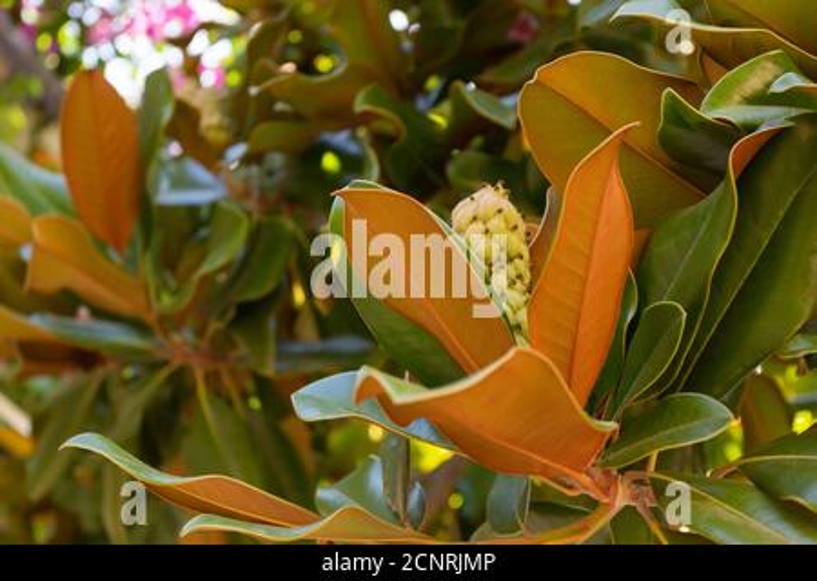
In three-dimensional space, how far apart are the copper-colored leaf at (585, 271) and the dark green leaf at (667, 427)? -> The 3D distance between the copper-colored leaf at (585, 271) and the dark green leaf at (667, 427) comes to 94 millimetres.
